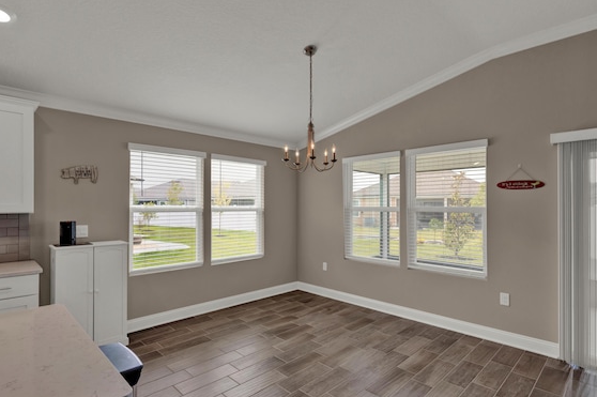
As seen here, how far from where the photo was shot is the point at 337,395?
2.63 meters

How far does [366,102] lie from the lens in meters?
4.51

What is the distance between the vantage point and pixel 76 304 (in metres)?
3.29

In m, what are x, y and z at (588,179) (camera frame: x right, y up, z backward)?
(2.61, 0.17, -2.98)

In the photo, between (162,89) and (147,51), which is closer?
(147,51)

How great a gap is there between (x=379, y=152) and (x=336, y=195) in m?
0.97

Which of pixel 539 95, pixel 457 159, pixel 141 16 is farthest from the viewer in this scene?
pixel 457 159

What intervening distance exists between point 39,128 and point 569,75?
5.18m

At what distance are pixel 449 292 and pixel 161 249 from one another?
3539 mm

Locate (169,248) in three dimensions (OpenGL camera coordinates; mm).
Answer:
(-1630, -636, -4319)

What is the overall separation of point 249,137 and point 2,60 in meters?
2.87

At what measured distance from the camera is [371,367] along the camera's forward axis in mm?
3052

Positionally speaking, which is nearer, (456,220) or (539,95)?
(539,95)

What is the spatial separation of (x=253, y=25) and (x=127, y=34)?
0.99 metres

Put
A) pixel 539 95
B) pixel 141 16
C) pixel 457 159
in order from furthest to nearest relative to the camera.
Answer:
1. pixel 457 159
2. pixel 539 95
3. pixel 141 16

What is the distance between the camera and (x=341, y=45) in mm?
3236

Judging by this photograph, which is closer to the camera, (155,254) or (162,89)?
(162,89)

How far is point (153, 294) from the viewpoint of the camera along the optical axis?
164 inches

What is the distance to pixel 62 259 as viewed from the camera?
323 centimetres

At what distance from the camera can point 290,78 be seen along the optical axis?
3718 mm

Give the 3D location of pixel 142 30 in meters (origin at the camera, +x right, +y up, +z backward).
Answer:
(-1.22, 1.32, -2.69)

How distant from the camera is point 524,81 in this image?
3409 mm

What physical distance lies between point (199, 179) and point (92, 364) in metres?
3.65
